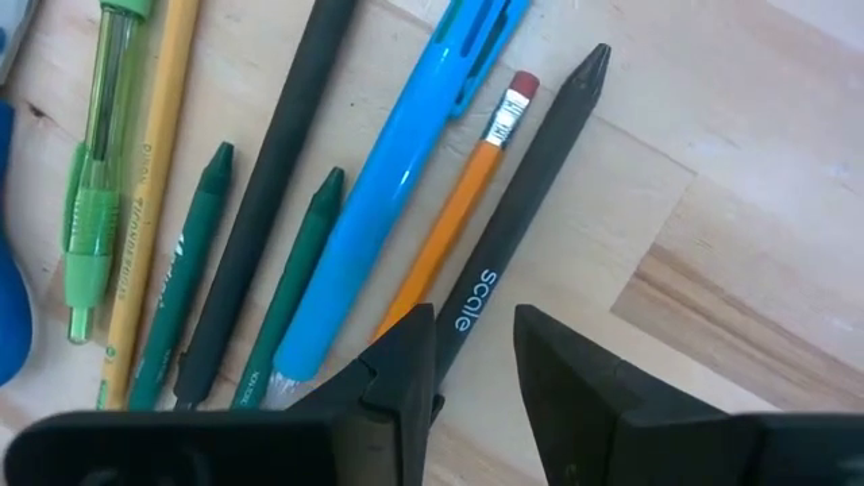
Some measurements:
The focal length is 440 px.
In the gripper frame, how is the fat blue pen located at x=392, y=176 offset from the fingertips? 21 mm to the left; 32 mm up; 19 mm forward
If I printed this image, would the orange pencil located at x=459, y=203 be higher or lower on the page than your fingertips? Higher
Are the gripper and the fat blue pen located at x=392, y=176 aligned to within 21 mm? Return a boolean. False
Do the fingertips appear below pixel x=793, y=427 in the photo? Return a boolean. False
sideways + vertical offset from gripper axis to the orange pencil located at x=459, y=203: 3 mm to the left; 25 mm up
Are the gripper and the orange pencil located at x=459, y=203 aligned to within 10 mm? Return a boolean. False
